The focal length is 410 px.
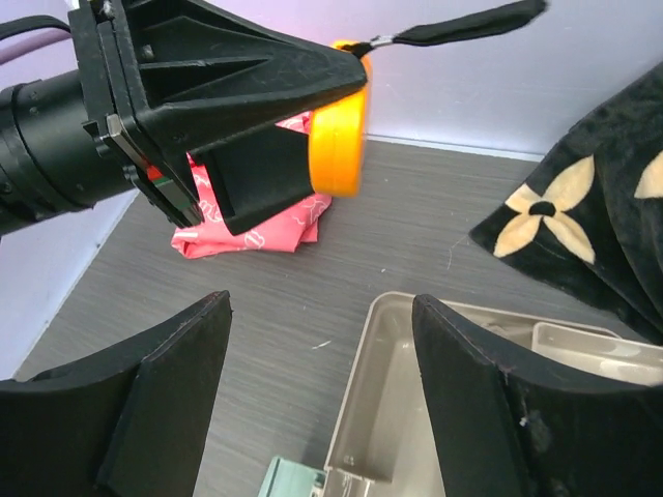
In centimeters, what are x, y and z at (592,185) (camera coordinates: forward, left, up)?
(45.8, -30.3, 7.7)

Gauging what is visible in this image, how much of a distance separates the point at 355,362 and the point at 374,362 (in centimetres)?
4.8

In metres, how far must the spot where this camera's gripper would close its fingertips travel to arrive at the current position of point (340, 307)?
0.371

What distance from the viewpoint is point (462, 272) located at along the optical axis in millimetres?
498

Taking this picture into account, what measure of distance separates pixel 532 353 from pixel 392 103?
558 millimetres

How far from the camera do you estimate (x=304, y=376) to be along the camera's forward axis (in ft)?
1.590

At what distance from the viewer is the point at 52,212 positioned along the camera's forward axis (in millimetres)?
185

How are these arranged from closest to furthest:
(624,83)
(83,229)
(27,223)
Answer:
(27,223) → (624,83) → (83,229)

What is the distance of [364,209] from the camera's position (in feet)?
1.902

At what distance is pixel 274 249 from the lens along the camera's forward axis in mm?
546

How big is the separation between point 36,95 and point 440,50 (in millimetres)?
452

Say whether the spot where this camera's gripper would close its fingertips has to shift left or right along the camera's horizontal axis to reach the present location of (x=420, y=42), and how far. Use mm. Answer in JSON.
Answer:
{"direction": "right", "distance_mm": 33}

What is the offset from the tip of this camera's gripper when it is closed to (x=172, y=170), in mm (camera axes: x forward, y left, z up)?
(4, 56, 49)

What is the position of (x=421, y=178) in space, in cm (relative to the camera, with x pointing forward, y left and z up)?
(58.2, -13.6, 10.7)

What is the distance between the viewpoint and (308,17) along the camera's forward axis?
519 mm

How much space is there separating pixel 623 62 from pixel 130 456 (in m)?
0.547

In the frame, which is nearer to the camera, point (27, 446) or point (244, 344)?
point (27, 446)

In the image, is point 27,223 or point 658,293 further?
point 658,293

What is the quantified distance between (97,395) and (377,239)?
0.500m

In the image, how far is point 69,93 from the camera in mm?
164

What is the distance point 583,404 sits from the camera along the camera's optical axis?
51mm

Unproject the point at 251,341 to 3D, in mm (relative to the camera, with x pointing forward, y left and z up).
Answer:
(524, 96, -113)

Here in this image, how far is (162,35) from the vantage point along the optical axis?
159 mm

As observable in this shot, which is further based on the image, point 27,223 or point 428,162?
point 428,162

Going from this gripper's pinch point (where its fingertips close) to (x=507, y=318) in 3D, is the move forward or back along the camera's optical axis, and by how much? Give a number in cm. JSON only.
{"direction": "forward", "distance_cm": 20.7}

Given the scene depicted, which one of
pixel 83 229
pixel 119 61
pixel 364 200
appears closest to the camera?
pixel 119 61

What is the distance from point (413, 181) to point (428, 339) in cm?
48.3
